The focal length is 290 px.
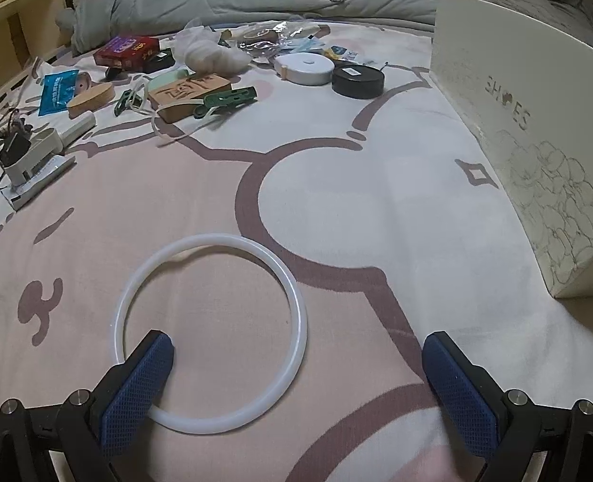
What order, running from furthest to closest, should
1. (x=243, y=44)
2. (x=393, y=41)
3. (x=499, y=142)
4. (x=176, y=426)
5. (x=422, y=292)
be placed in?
(x=393, y=41) > (x=243, y=44) > (x=499, y=142) > (x=422, y=292) > (x=176, y=426)

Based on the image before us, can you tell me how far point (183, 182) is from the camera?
157 mm

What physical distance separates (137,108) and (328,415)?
294 millimetres

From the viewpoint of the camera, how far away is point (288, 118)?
0.664ft

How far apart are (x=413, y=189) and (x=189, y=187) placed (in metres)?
0.12

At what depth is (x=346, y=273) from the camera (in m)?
0.12

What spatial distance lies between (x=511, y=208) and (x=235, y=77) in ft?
0.87

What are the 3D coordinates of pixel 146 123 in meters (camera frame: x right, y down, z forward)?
(-0.128, -0.101, 0.213)

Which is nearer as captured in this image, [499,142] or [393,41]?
[499,142]

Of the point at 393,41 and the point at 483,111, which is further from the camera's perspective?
the point at 393,41

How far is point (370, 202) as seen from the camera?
0.14 meters

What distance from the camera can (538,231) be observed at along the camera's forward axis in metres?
0.12

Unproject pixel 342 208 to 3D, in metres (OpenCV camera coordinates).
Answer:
(0.022, -0.016, 0.142)

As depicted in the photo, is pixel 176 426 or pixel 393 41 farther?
pixel 393 41

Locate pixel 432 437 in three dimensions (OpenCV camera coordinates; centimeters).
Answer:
(4.6, 6.7, 7.6)

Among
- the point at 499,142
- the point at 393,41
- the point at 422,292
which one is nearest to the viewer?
the point at 422,292

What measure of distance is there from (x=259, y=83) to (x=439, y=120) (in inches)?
6.48

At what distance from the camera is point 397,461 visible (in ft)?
0.24

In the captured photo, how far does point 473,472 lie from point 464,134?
223 mm

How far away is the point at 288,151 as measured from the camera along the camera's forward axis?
17.4cm

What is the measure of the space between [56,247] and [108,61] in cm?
32.6

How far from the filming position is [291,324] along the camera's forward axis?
105mm

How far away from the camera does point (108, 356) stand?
9.4cm
